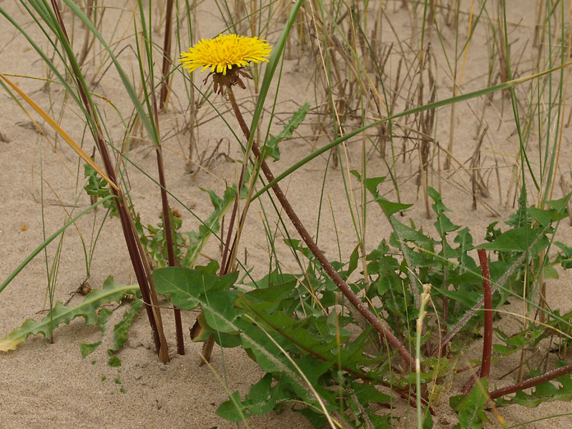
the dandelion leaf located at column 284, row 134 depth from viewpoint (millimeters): 497
